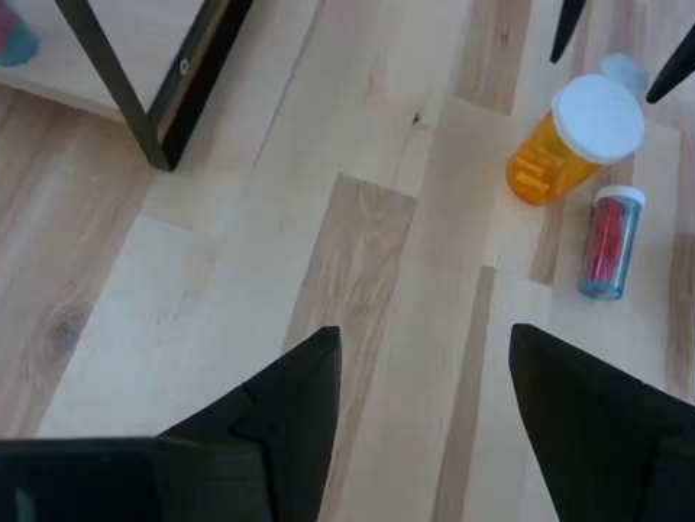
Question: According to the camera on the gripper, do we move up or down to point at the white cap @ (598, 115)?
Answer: up

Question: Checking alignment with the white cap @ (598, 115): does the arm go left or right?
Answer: right

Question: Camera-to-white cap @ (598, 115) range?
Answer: approximately 22.2 cm

